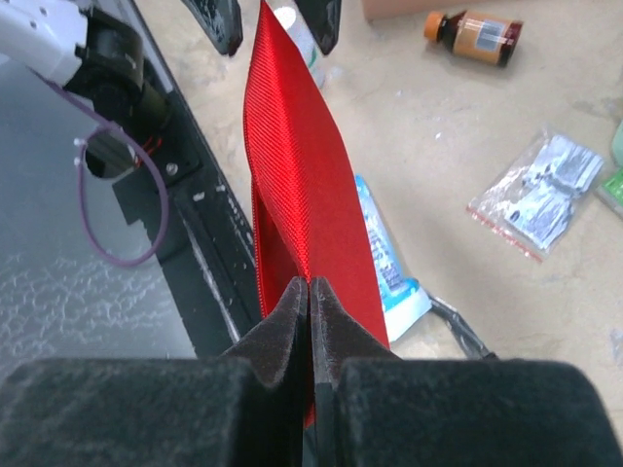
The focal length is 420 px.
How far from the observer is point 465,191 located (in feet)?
1.446

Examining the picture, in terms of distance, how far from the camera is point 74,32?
0.399 m

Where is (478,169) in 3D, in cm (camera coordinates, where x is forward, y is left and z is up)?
(44.4, -17.6, 6.7)

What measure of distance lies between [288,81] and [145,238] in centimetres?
37.5

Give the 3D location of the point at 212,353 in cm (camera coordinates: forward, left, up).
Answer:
(44.3, 10.4, -12.7)

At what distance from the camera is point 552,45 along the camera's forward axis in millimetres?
465

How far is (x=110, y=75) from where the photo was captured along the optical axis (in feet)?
1.386

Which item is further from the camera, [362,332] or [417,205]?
[417,205]

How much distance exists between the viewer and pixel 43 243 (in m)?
0.533

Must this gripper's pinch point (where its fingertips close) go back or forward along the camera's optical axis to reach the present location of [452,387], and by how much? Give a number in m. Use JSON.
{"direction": "back", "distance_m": 0.117}

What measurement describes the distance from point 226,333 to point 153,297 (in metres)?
0.100

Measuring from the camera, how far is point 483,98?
0.465 meters

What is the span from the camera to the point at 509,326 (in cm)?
39.5

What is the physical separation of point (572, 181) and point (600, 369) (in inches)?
6.89

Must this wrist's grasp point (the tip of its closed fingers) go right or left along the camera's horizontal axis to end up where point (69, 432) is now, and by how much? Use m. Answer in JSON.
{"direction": "left", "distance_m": 0.017}

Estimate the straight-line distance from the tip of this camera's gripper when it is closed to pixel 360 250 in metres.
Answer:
0.064

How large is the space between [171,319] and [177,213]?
124 mm

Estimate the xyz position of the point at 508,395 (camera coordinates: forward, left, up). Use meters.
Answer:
(0.032, -0.015, -0.013)

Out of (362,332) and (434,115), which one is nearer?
(362,332)

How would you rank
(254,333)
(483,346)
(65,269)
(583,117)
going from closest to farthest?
(254,333) → (483,346) → (583,117) → (65,269)

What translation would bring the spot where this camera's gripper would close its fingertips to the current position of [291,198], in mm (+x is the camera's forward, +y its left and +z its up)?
(6, 6, 30)

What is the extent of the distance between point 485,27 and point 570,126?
5.37 inches

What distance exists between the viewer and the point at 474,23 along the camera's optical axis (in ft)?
1.459

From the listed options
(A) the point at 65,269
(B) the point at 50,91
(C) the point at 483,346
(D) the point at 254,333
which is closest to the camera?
(D) the point at 254,333

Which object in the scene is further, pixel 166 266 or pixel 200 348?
pixel 166 266

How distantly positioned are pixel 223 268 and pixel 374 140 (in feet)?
0.729

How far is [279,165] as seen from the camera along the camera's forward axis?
16.4cm
